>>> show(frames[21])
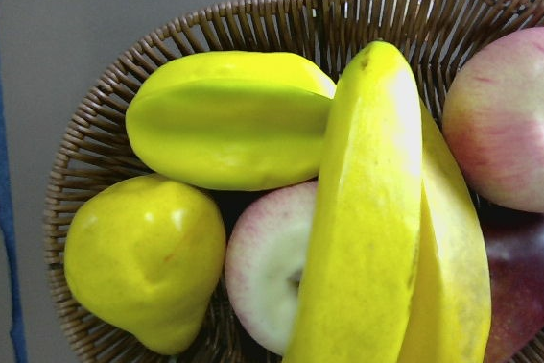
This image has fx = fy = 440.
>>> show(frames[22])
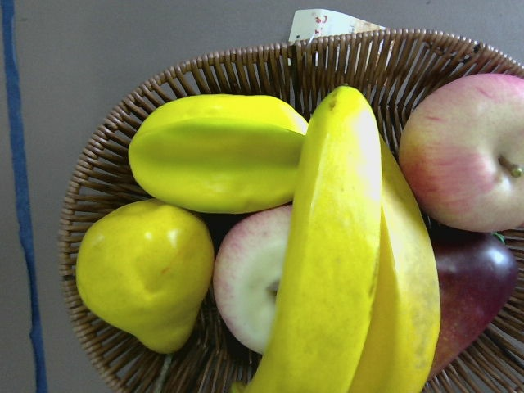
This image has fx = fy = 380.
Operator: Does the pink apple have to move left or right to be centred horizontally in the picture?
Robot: left
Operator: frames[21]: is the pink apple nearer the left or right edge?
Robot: right
